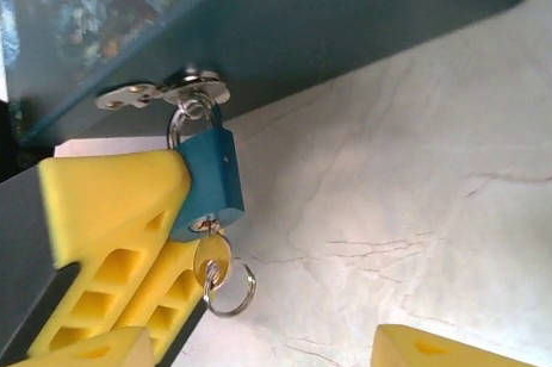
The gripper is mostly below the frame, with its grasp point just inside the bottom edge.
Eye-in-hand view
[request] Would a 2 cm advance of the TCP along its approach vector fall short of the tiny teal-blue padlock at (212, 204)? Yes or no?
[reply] Yes
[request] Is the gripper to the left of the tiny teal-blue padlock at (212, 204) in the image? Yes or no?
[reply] No
